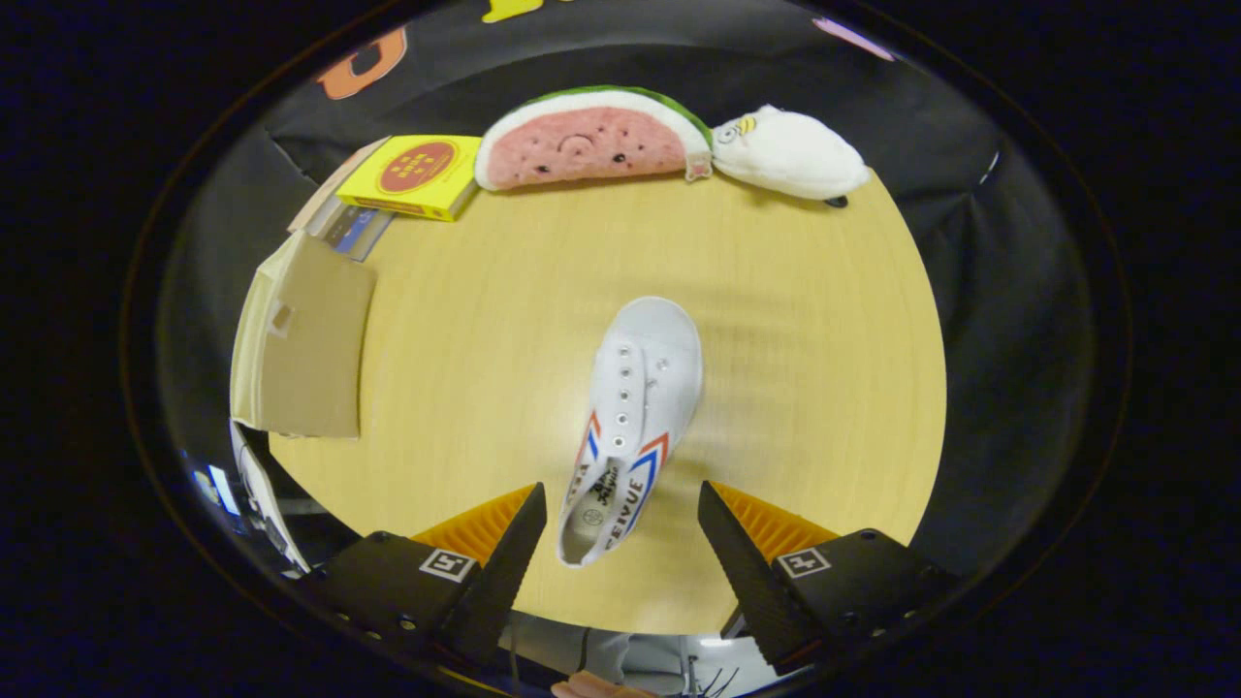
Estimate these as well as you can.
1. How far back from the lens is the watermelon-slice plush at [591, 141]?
24.9cm
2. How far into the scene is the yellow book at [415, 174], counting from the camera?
30.0cm
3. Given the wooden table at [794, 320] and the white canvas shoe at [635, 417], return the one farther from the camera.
the wooden table
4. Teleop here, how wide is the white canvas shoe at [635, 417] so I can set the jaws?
6.3cm
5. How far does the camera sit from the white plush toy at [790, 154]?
22.3cm
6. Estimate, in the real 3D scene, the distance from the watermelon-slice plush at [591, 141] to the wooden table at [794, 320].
29.4cm
